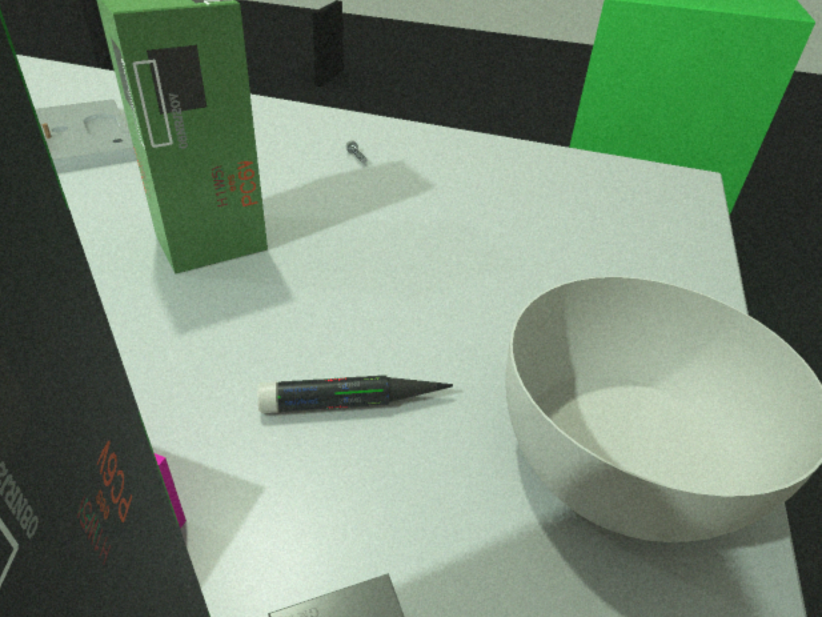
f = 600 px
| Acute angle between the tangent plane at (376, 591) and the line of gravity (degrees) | 90 |
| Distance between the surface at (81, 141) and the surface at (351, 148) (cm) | 23.7 |
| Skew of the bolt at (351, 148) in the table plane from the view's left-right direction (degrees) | 64 |
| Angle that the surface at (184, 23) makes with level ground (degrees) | 90 |
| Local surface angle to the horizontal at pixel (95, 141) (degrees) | 5 |
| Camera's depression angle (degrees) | 39 |
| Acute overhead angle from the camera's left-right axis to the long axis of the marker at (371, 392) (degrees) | 8 |
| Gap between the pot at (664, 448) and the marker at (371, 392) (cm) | 3.3 |
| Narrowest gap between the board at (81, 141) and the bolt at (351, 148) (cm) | 18.4 |
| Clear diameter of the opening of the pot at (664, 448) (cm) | 13.2 |
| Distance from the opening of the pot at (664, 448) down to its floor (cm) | 5.7 |
